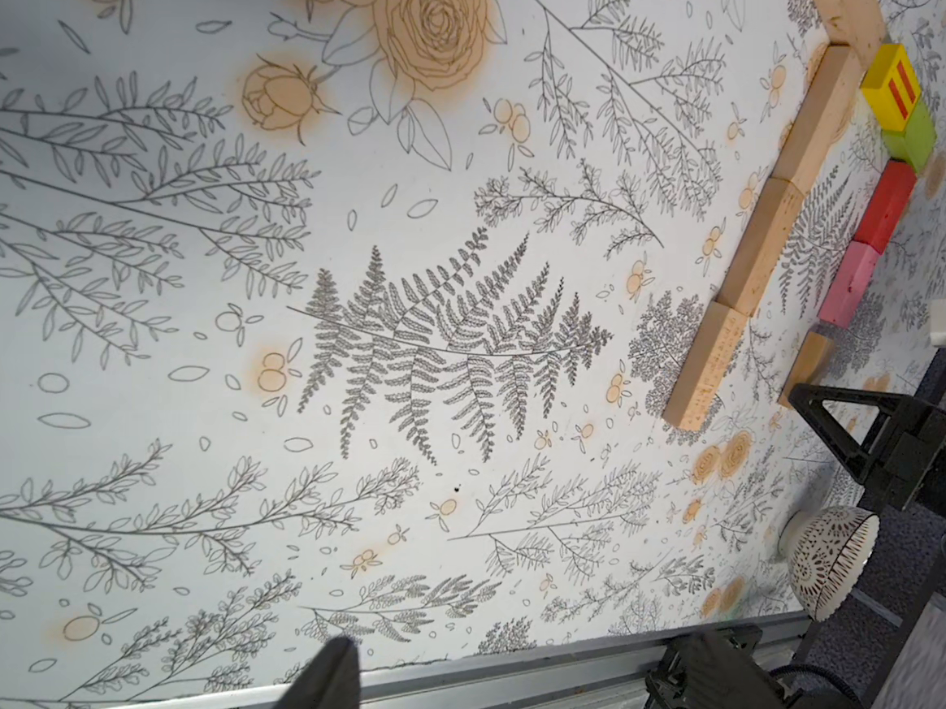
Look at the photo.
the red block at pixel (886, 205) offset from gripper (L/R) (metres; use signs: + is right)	0.278
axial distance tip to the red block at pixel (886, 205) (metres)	0.350
